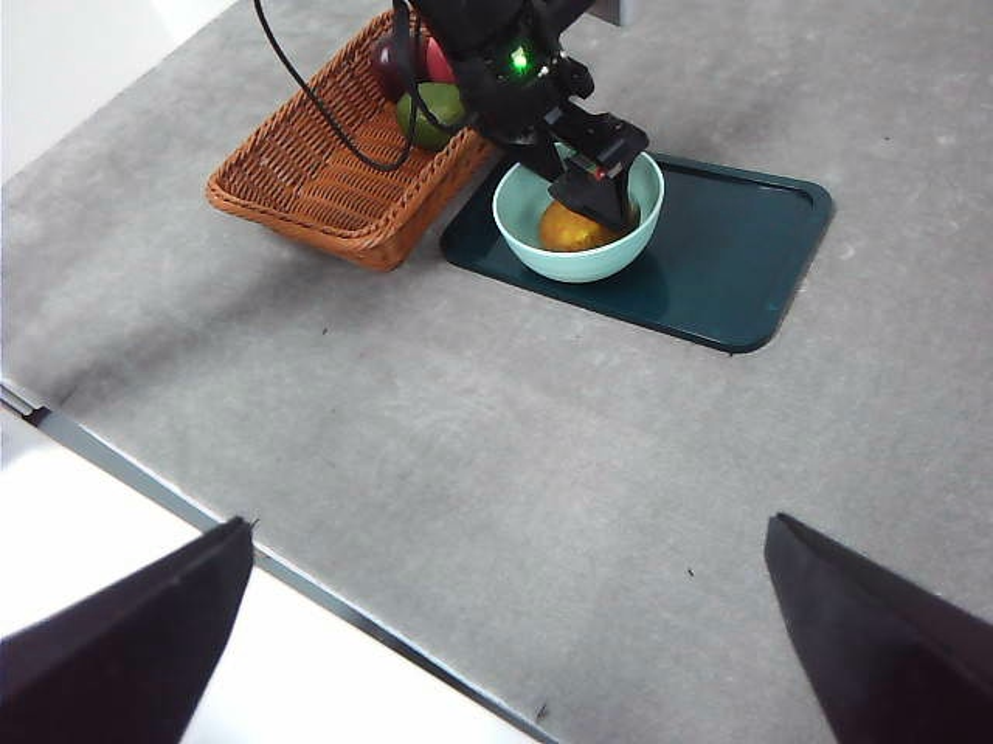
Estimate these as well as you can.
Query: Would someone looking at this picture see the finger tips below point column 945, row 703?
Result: No.
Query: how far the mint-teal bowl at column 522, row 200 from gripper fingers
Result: That's about 428 millimeters.
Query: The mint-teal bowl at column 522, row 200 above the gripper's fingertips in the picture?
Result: Yes.
